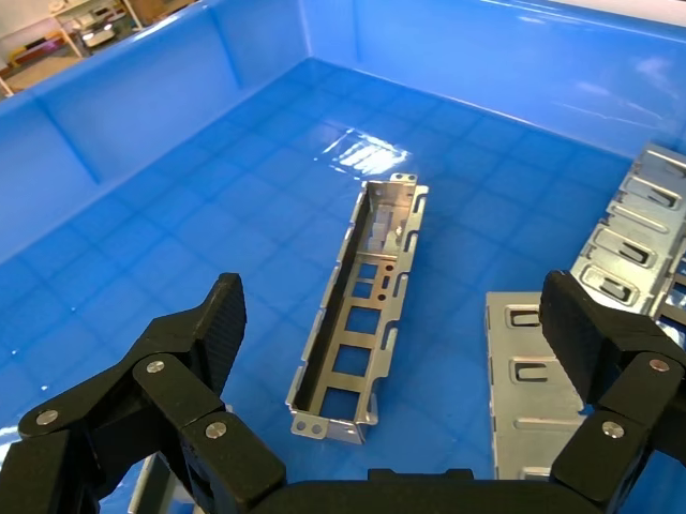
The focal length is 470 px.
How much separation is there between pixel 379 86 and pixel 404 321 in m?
0.194

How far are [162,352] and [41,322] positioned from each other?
168mm

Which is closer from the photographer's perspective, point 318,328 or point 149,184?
point 318,328

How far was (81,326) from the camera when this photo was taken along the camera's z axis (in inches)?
9.30

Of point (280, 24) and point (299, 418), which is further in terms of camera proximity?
point (280, 24)

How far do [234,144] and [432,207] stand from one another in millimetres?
142

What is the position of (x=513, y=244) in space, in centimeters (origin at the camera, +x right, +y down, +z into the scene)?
(8.7, -0.6, 23.2)

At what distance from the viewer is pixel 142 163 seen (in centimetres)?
30.6

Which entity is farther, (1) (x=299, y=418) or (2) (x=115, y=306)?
(2) (x=115, y=306)

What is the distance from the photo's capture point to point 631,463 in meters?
0.075

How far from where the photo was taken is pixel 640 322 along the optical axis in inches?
4.66

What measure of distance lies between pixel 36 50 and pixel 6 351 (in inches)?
163.16

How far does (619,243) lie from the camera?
20.7 cm

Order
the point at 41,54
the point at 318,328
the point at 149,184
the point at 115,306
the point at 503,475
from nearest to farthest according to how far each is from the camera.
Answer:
the point at 503,475, the point at 318,328, the point at 115,306, the point at 149,184, the point at 41,54

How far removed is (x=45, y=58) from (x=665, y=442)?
4368 millimetres

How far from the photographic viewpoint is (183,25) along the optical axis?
28.7cm

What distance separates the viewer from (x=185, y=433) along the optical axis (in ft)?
0.281

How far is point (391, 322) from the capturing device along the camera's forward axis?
0.198 m

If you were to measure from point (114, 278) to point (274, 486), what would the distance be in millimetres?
211

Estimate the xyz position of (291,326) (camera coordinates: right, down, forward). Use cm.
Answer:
(-2.4, 3.3, 22.1)

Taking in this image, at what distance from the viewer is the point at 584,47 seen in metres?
0.243

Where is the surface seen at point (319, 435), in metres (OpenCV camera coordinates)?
(-0.008, 0.066, 0.171)

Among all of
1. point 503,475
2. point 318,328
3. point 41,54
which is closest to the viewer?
point 503,475
